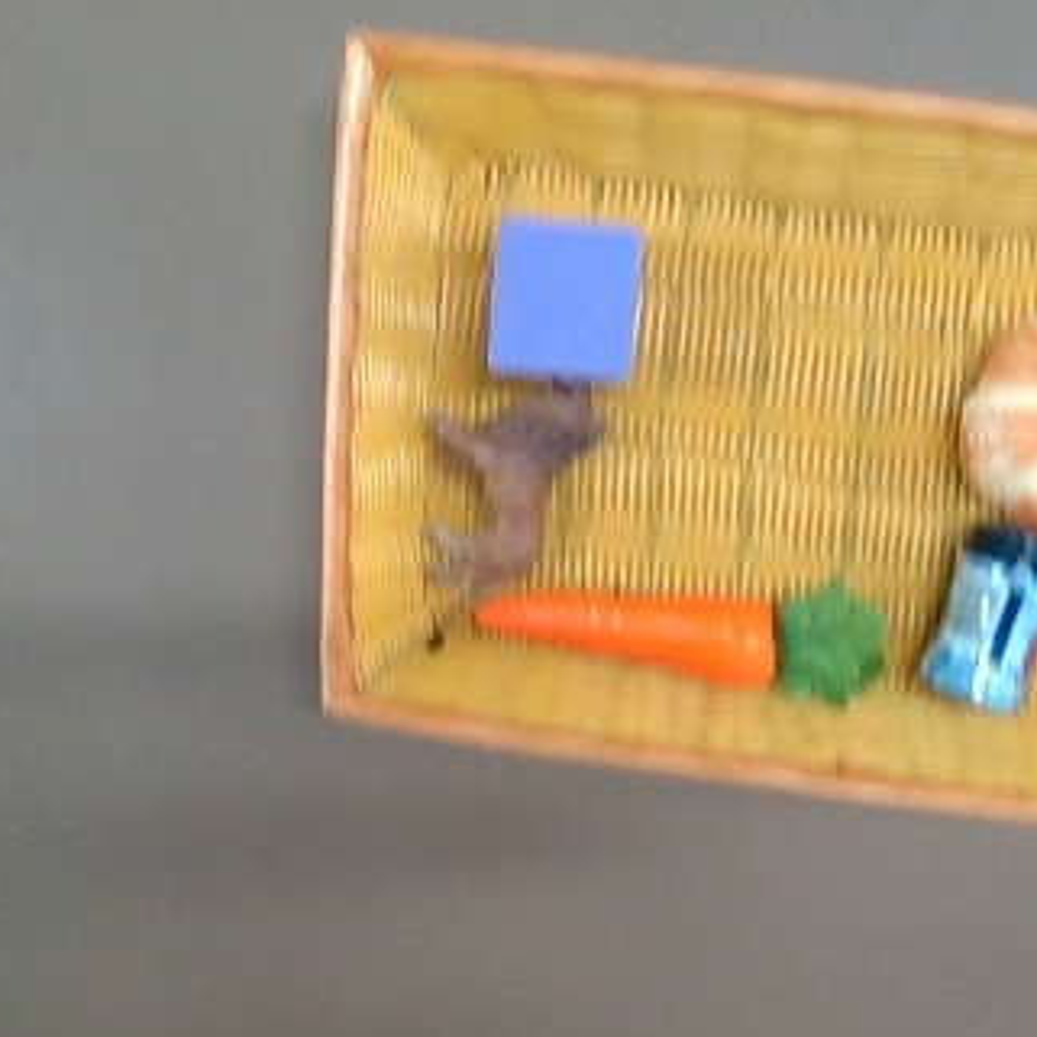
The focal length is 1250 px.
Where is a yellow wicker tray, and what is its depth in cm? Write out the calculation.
Pixel: (844, 237)
Endpoints: (747, 779), (834, 84)
Span in pixels = sqrt((834 - 747)**2 + (779 - 84)**2) = 700 px
Actual span ~ 28.4 cm
Distance = focal length * actual span / span in pixels = 1250 * 28.4 / 700 = 50.7 cm
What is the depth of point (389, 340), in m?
0.535
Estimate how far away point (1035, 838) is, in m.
0.603
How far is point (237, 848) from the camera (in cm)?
62.7
